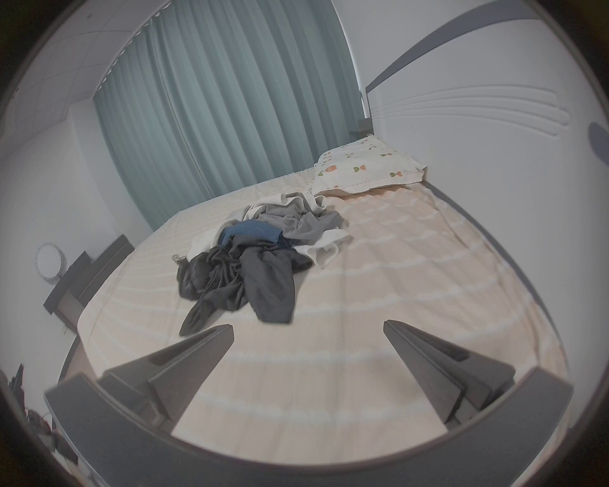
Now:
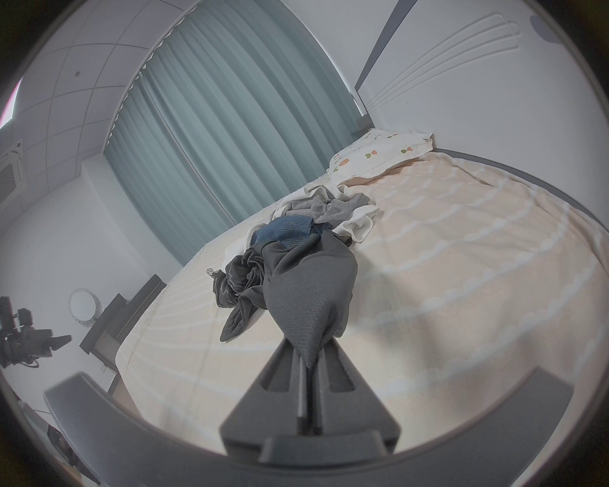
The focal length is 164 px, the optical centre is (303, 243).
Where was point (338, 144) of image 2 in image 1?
[333, 136]
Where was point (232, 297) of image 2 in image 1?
[193, 293]
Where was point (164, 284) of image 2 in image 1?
[130, 248]
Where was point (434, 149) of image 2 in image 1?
[422, 182]
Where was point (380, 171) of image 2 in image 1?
[363, 189]
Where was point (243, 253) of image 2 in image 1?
[209, 250]
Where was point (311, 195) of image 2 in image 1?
[287, 203]
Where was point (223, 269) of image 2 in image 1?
[188, 259]
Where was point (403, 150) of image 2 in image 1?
[392, 174]
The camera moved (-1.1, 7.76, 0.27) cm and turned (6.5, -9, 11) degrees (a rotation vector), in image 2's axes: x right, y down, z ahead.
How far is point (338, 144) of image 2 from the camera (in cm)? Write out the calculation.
Same point in image 1: (333, 136)
Lens distortion: too large to triangulate
Estimated depth ≈ 134.7 cm
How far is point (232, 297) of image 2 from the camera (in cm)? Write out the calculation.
Same point in image 1: (193, 293)
Lens distortion: too large to triangulate
Estimated depth ≈ 36.4 cm
